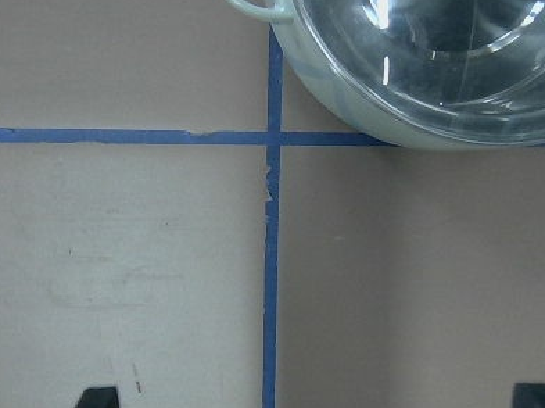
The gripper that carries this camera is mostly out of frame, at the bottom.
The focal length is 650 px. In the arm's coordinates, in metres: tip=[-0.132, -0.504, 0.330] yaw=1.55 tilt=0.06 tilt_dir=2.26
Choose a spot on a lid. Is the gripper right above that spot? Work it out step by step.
Lid: at (480, 45)
Spot straight below the gripper: (272, 224)
Error right in the image ≈ 0.135 m
Error up in the image ≈ 0.121 m
Image right, in the arm's axes = (cos(yaw), sin(yaw)) = (cos(1.55), sin(1.55)) = (0.021, 1.000)
Image up, in the arm's axes = (-sin(yaw), cos(yaw)) = (-1.000, 0.021)
Move = error right × image right + error up × image up = 0.135 × (0.021, 1.000) + 0.121 × (-1.000, 0.021) = (-0.118, 0.138) m
Target = tip + move = (-0.132, -0.504) + (-0.118, 0.138) = (-0.250, -0.366) m
Length of the move = √((-0.118)² + 0.138²) = 0.182 m
Lined up (within 0.02 m)? 0.182 ≥ 0.02, so no
